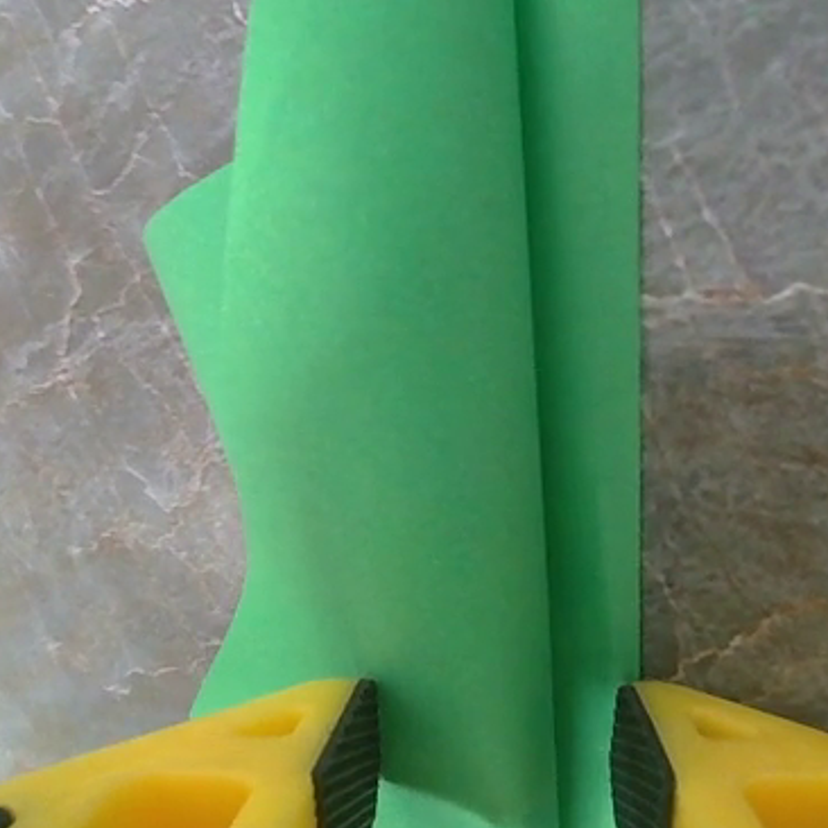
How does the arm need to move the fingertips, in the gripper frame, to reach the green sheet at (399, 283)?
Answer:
Your fingertips get to the green sheet if you move the hand 9 millimeters left, 46 millimeters up and 7 millimeters forward.
